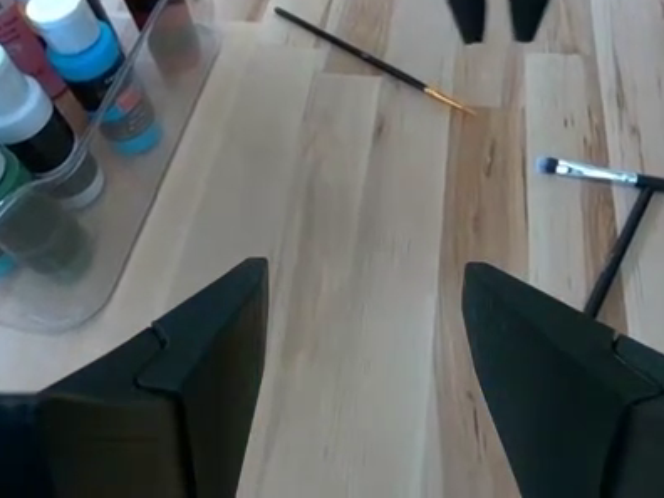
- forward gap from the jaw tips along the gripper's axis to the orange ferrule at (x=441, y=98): 23.6cm.
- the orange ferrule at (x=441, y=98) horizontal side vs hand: Right.
